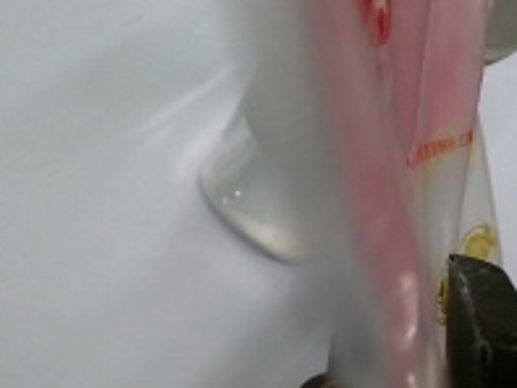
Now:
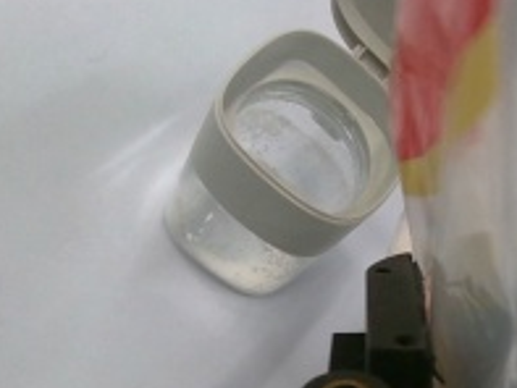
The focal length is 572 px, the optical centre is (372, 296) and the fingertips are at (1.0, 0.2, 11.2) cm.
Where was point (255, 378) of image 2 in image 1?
[288, 344]
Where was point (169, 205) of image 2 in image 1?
[205, 167]
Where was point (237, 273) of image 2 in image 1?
[274, 237]
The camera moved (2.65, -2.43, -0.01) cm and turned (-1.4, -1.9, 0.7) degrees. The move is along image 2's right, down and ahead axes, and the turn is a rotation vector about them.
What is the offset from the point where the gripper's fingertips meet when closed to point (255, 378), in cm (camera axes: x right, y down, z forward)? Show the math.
Same point in image 1: (288, 344)
Lens distortion: small
Corrected for the turn = (288, 344) rotated by (1.4, 1.9, -0.7) degrees = (308, 331)
Shift in x = 308 - 255 = 53 px
Pixels from centre = 308 - 372 = -64 px
Depth = (focal length * move right - pixels from centre * move ahead) / shift = (572 * 2.65 - (-64) * (-0.01)) / 53 = (1515.8 - 0.64) / 53 = 1515.16 / 53 = 28.6 cm
Right of the camera = (x - centre x) * depth / focal length = (255 - 372) * 28.6 / 572 = -5.9 cm
Down from the camera = (y - centre y) * depth / focal length = (378 - 296) * 28.6 / 572 = 4.1 cm
From the fingertips = (right, down, depth) - fingertips = (-5.9, 4.1, 28.6) - (1.0, 0.2, 11.2) = (-6.9, 3.9, 17.4) cm
Between the fingers? no
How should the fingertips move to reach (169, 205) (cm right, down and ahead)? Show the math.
Same point in image 1: (205, 167)
Lens distortion: small
Corrected for the turn = (205, 167) rotated by (1.4, 1.9, -0.7) degrees = (223, 155)
Shift in x = 223 - 169 = 54 px
Pixels from centre = 223 - 372 = -149 px
Depth = (focal length * move right - pixels from centre * move ahead) / shift = (572 * 2.65 - (-149) * (-0.01)) / 54 = (1515.8 - 1.49) / 54 = 1514.31 / 54 = 28.0 cm
Right of the camera = (x - centre x) * depth / focal length = (169 - 372) * 28.0 / 572 = -9.9 cm
Down from the camera = (y - centre y) * depth / focal length = (205 - 296) * 28.0 / 572 = -4.5 cm
From the fingertips = (right, down, depth) - fingertips = (-9.9, -4.5, 28.0) - (1.0, 0.2, 11.2) = (-10.9, -4.7, 16.8) cm
Between the fingers? no
